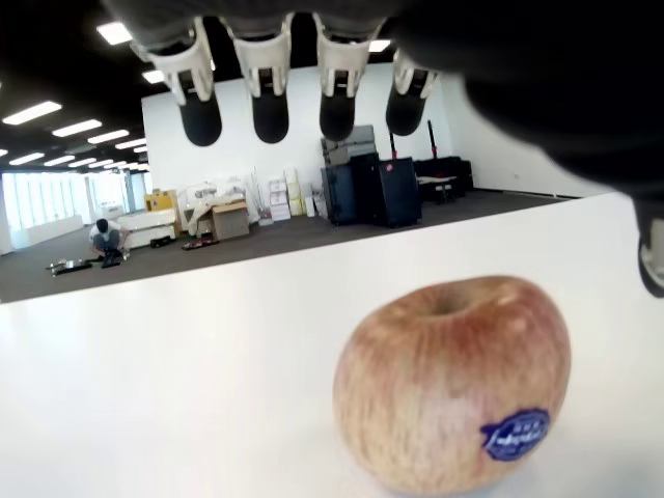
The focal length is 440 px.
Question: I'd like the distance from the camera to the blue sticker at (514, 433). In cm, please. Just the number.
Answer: 10.0

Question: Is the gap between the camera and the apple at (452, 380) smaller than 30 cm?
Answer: yes

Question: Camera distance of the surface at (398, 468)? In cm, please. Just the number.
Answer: 11.0

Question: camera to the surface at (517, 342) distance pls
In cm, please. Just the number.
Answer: 10.6

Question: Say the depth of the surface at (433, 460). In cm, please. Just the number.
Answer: 10.4

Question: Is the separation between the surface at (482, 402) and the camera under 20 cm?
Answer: yes

